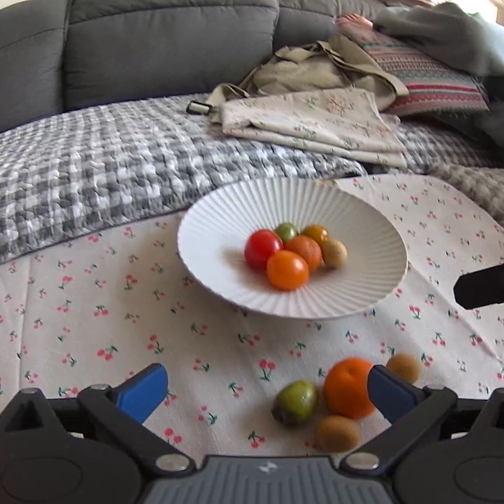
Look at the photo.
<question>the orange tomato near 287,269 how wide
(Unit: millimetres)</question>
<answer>35 mm</answer>
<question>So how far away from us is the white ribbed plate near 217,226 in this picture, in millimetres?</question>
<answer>I'd estimate 320 mm.</answer>
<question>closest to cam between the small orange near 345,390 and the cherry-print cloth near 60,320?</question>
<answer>The small orange sits closer.</answer>
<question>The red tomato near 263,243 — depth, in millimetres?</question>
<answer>About 287 mm.</answer>
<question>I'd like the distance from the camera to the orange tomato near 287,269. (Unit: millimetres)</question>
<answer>Looks like 266 mm.</answer>
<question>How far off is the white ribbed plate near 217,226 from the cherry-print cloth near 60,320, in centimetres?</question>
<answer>roughly 18.1 cm</answer>
